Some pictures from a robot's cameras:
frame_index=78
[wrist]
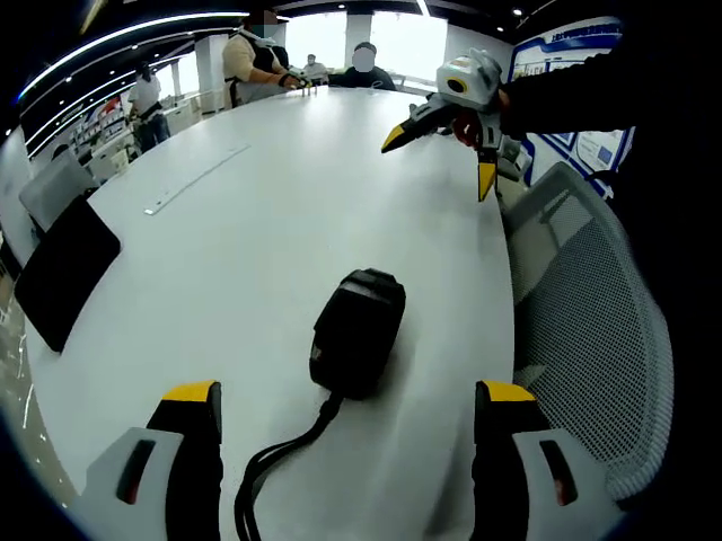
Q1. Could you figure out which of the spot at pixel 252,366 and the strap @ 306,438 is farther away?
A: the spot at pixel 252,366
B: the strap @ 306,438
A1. A

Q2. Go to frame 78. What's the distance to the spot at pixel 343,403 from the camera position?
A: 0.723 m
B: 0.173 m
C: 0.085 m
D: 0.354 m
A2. B

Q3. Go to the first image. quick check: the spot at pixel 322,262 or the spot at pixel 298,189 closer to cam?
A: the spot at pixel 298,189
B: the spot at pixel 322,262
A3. B

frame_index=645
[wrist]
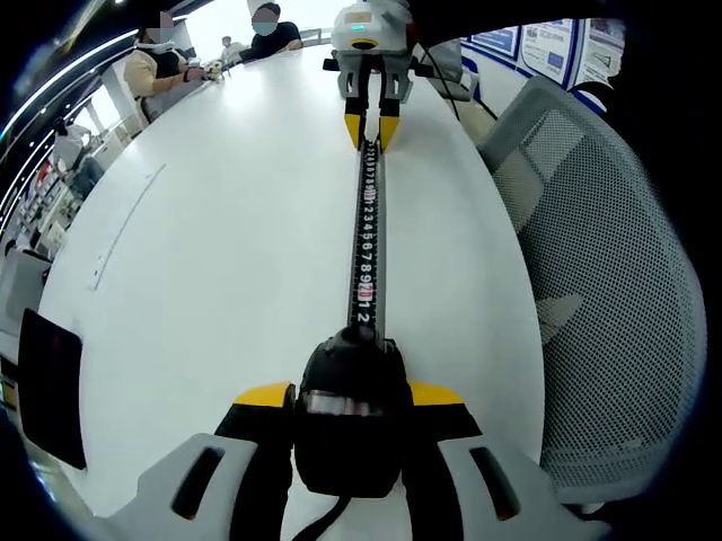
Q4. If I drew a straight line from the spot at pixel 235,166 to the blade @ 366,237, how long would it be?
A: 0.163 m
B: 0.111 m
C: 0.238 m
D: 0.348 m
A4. C

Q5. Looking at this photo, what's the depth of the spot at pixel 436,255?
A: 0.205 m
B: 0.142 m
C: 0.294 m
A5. A

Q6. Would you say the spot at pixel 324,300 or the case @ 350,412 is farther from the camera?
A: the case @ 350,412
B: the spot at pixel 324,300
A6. B

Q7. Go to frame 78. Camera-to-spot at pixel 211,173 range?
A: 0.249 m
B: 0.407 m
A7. B

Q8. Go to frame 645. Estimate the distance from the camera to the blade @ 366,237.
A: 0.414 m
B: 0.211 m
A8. B

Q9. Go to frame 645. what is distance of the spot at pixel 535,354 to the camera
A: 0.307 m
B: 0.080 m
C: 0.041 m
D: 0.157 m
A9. D

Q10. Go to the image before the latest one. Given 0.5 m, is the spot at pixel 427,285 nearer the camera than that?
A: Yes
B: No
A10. A

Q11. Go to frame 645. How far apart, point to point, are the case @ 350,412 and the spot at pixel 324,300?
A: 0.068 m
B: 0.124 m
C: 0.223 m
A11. B

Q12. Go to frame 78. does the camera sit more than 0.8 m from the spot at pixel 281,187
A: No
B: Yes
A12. A

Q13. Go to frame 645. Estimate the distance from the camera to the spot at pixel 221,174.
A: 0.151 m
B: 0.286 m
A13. B

